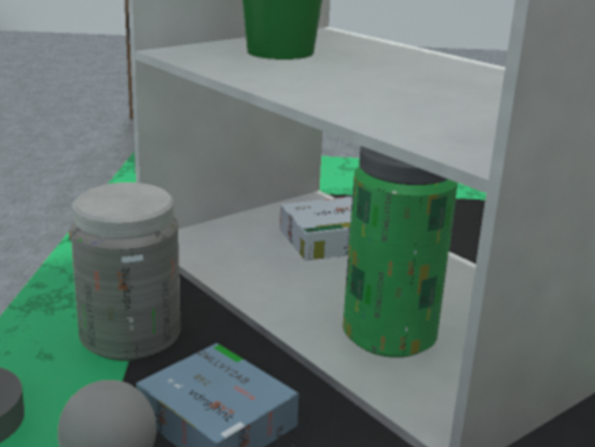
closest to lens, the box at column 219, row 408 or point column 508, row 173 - point column 508, row 173
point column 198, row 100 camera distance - 71.9cm
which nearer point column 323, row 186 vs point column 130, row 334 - point column 130, row 334
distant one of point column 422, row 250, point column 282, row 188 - point column 282, row 188
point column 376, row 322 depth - 55.6cm
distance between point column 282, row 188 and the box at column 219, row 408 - 38.3cm
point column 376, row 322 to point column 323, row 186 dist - 36.2cm
